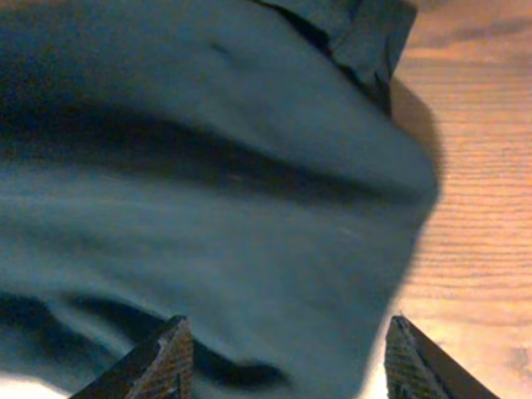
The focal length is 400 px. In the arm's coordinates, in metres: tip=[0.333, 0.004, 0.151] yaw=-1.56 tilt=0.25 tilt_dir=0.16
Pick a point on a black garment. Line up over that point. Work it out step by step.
Black garment: at (159, 171)
Where the gripper would land: (299, 212)
Gap right in the picture ≈ -0.087 m
Gap up in the picture ≈ 0.024 m
Picture right, in the arm's axes = (cos(yaw), sin(yaw)) = (cos(-1.56), sin(-1.56)) = (0.011, -1.000)
Picture up, in the arm's axes = (-sin(yaw), cos(yaw)) = (1.000, 0.011)
Move = gap right * picture right + gap up * picture up = -0.087 * (0.011, -1.000) + 0.024 * (1.000, 0.011) = (0.023, 0.087) m
Goal = tip + move = (0.333, 0.004) + (0.023, 0.087) = (0.356, 0.091) m
Distance to move = sqrt(0.023^2 + 0.087^2) = 0.090 m
Lined up to begin with (within 0.02 m)? 0.090 >= 0.02, so no
